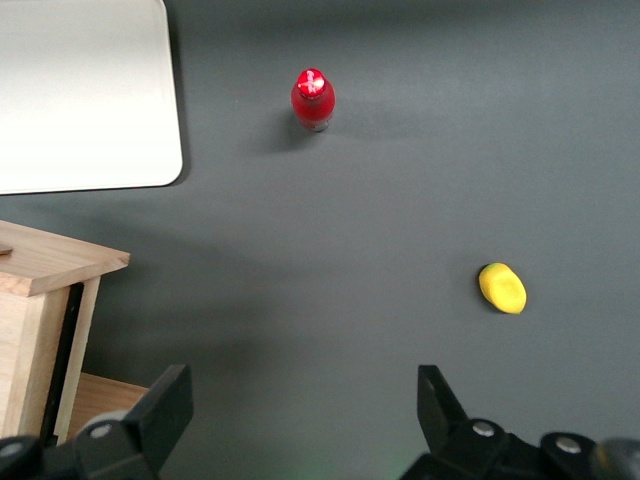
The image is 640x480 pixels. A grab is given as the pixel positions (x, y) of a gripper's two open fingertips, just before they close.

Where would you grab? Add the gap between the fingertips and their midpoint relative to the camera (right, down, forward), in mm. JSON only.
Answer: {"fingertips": [[479, 302], [517, 272]], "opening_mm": 71, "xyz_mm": [263, 71, 581]}

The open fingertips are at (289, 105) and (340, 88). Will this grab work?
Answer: Yes

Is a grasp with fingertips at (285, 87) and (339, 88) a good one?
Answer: Yes

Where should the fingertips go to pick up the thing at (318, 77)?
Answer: [[285, 98], [340, 96]]

